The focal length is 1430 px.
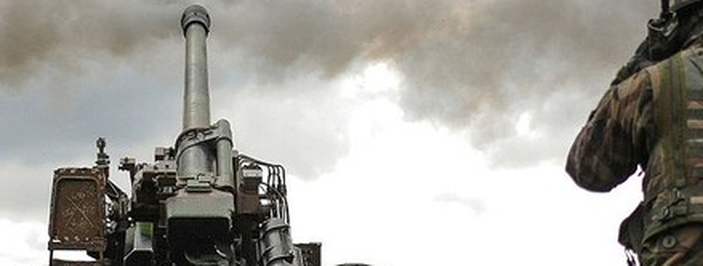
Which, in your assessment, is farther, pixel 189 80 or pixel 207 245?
pixel 189 80

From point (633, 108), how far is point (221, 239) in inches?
199

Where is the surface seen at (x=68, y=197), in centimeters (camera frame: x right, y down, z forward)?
(-208, 48, 1036)

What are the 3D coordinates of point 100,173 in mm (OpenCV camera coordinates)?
(-1865, 302, 10481)

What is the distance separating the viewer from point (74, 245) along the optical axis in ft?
34.0

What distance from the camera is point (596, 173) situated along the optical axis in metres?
4.54

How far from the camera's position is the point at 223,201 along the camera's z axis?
29.6 feet

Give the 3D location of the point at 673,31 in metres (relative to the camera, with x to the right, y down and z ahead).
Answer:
(1.00, -0.32, 4.61)

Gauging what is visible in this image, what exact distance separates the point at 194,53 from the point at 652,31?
26.6ft

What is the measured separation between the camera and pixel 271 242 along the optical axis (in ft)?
32.5

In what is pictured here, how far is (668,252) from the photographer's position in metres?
4.24

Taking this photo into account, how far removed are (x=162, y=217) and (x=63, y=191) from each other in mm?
1486

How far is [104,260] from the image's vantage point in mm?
10690

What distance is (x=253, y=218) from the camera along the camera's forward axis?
940cm

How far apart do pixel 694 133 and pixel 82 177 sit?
6.85 m

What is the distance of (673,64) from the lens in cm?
435

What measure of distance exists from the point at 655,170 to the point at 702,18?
0.55m

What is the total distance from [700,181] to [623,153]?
0.32 meters

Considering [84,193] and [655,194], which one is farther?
[84,193]

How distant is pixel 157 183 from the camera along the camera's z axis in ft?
29.9

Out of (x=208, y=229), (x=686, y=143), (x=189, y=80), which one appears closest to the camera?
(x=686, y=143)

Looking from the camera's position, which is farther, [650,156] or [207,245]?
[207,245]

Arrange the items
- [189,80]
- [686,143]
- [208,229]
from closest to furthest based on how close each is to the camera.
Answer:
[686,143] → [208,229] → [189,80]
